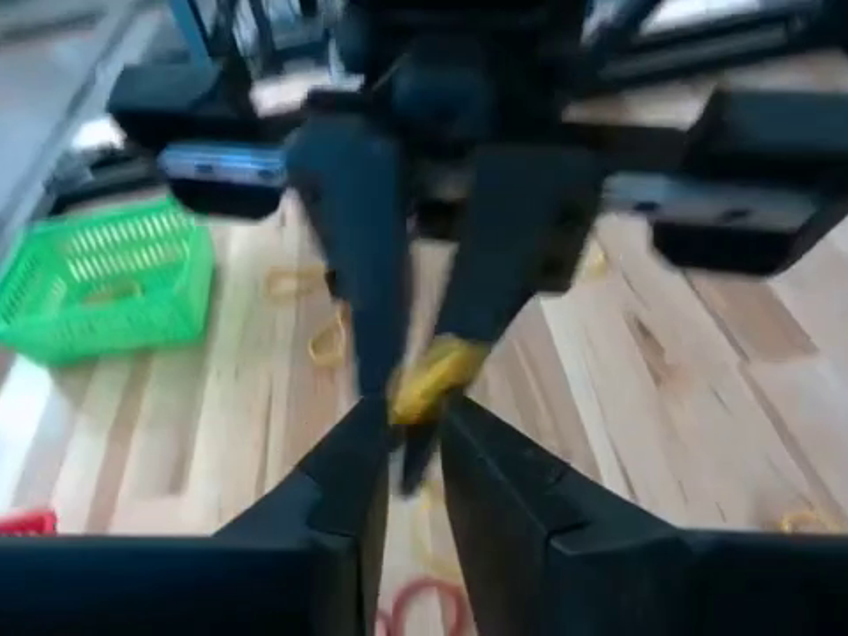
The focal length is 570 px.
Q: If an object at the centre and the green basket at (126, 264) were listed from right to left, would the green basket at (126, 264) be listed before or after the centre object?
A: After.
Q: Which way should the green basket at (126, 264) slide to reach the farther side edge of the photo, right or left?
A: Right.
